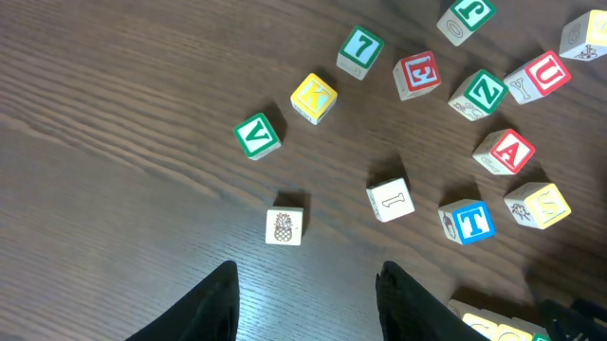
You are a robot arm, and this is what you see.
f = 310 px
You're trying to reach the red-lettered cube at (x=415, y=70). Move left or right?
right

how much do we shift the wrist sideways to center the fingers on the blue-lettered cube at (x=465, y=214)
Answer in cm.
right: 13.6

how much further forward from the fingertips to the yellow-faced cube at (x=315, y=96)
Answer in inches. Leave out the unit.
7.7

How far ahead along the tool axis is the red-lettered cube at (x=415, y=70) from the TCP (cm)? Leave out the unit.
20.4

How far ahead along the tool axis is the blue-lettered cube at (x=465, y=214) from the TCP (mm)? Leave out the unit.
147

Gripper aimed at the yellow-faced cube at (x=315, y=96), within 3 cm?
yes

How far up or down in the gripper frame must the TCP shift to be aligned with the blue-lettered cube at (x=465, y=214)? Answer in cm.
down: 7.5

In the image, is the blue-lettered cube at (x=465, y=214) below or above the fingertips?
above

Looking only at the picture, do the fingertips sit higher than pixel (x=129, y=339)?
yes

